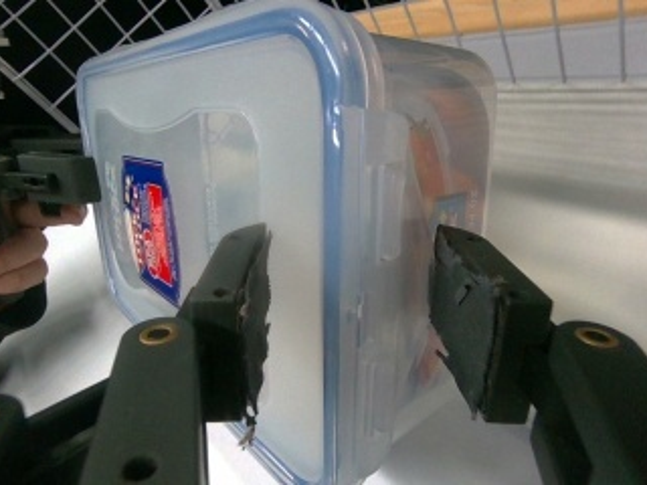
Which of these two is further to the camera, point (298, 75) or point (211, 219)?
point (211, 219)

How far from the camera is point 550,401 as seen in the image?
6.9 cm

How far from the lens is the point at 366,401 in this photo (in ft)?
0.304

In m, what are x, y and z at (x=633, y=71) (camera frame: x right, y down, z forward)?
(0.147, -0.081, 0.213)

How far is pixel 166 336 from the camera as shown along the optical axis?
0.214 ft

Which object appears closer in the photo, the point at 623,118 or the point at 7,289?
the point at 623,118

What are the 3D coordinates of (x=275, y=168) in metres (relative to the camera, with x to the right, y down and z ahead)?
(-0.010, -0.016, 0.094)

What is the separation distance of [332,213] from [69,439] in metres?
0.054

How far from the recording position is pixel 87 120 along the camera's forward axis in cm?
21.4

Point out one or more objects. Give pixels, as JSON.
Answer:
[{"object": "container", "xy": [211, 130]}]

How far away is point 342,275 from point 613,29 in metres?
0.257

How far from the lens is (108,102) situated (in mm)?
189

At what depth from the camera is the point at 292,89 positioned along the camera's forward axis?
85mm

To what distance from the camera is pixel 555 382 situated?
69mm

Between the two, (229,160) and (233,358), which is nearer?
(233,358)

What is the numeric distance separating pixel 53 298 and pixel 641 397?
44.9cm

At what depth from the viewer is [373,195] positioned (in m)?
0.082

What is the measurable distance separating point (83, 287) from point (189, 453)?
38.9 centimetres
